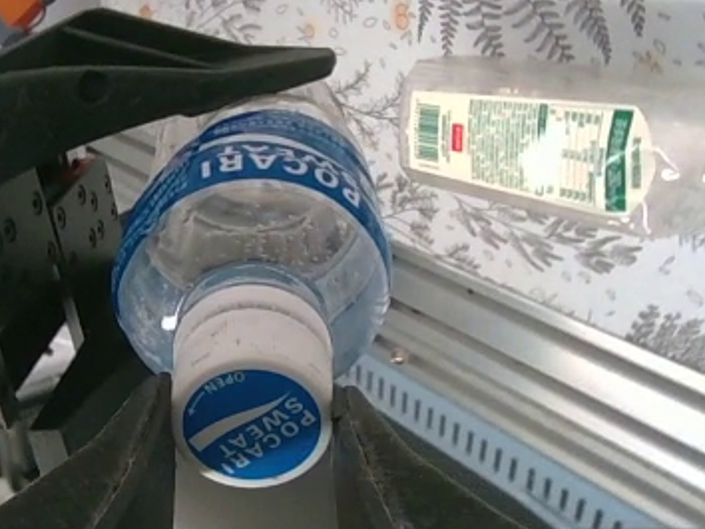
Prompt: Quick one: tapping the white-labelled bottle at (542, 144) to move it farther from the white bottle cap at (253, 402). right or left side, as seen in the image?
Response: left

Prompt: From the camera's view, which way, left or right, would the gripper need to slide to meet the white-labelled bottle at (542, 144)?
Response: right

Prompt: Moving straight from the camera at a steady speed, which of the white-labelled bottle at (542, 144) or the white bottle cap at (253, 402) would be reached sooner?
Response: the white bottle cap

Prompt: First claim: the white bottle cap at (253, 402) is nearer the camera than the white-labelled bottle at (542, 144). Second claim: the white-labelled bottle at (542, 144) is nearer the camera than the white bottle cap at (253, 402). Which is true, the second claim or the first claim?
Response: the first claim

